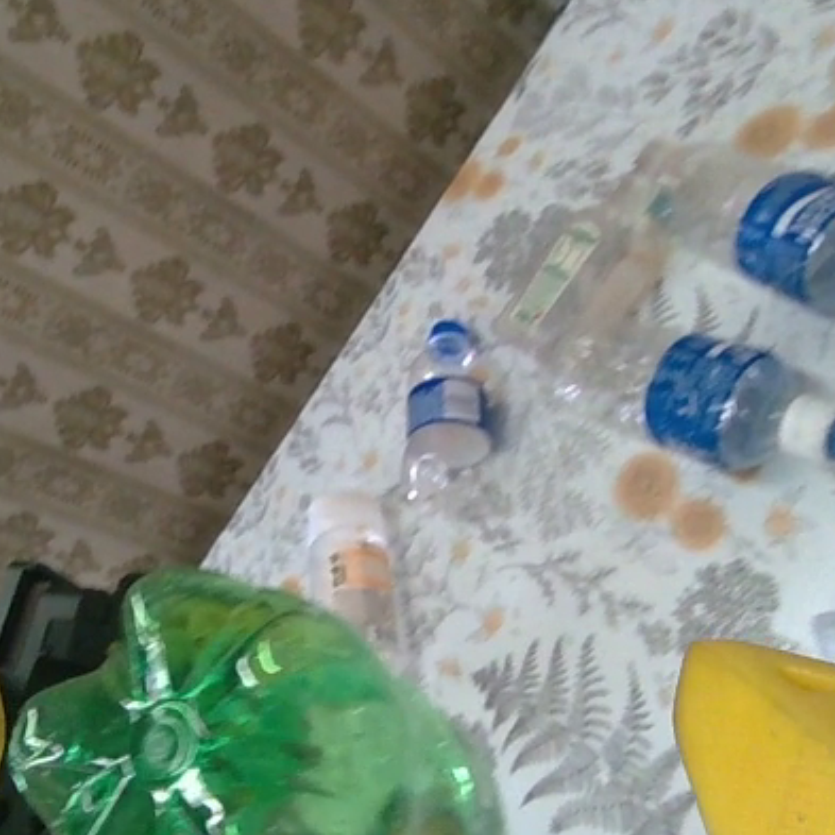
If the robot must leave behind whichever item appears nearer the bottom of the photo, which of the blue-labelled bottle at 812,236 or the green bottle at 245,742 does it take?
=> the blue-labelled bottle
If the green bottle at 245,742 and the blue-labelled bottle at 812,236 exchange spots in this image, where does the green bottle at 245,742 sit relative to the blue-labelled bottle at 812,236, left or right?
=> right
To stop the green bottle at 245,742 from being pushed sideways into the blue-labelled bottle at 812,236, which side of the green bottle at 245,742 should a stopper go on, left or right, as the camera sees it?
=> right
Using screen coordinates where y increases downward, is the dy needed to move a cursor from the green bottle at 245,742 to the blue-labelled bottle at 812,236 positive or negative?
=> negative
